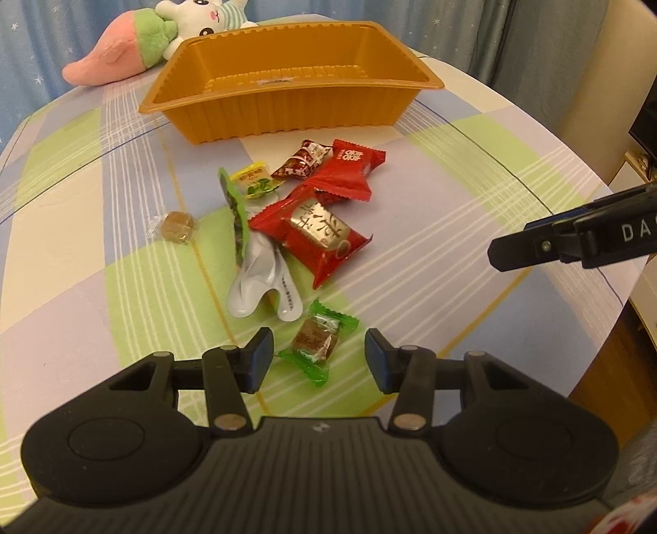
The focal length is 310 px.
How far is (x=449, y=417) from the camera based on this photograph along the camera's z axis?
0.472 feet

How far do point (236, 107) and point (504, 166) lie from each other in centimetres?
26.7

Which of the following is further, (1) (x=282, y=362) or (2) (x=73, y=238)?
(2) (x=73, y=238)

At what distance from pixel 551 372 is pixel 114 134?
0.499 m

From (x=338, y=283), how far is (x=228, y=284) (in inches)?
2.76

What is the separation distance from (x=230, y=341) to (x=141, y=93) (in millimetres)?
420

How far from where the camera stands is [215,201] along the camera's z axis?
231mm

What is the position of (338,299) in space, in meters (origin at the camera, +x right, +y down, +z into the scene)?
(0.011, 0.024, 0.186)

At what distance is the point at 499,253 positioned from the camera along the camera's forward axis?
0.484 ft

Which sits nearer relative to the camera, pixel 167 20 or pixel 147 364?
pixel 147 364

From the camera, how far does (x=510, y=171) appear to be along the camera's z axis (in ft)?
0.855

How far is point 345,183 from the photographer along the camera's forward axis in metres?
0.212

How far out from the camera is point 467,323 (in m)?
0.176

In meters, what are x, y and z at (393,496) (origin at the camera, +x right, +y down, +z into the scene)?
(0.012, 0.040, 0.039)

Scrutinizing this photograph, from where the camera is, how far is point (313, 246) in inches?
6.93

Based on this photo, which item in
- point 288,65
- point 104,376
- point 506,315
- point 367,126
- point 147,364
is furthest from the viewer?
point 288,65

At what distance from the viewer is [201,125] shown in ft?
0.817
